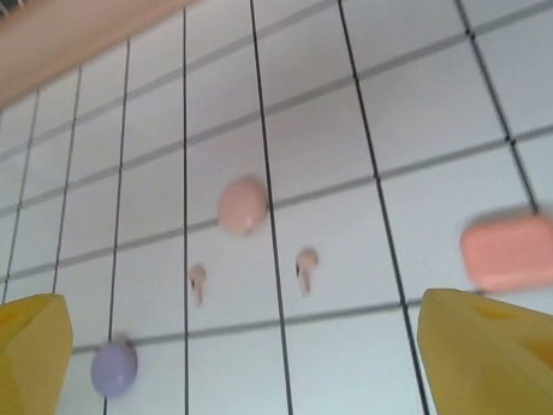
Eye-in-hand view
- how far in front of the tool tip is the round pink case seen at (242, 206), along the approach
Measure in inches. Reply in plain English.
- Depth-wise, along the approach, the round pink case seen at (242, 206) lies in front of the fingers by 11.6 inches.
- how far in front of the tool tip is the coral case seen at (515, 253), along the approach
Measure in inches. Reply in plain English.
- Depth-wise, along the approach, the coral case seen at (515, 253) lies in front of the fingers by 6.5 inches.
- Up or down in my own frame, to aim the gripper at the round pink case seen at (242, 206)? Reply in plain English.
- For pointing at the round pink case seen at (242, 206), the required vertical shift in the tool frame is down.
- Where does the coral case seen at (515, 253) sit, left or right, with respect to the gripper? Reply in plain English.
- The coral case seen at (515, 253) lies to the gripper's right.
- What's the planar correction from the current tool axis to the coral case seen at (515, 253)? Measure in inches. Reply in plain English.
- To line the gripper up with the coral case seen at (515, 253) in its own frame, it should move 6.9 inches right and 4.8 inches down.
